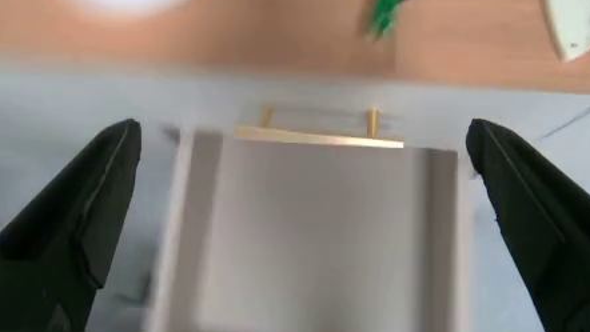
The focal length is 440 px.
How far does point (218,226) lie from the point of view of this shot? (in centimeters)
66.3 cm
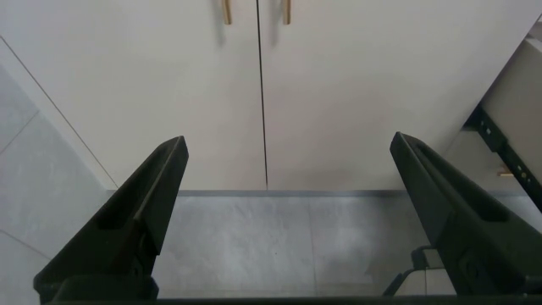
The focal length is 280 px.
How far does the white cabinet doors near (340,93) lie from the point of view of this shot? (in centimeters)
46.4 cm
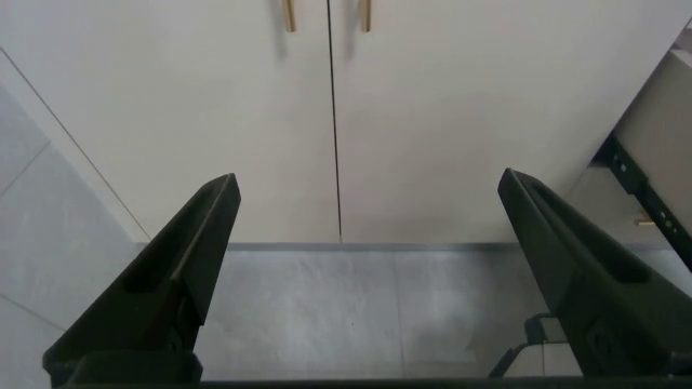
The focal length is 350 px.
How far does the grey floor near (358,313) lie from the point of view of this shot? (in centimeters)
70.2 cm
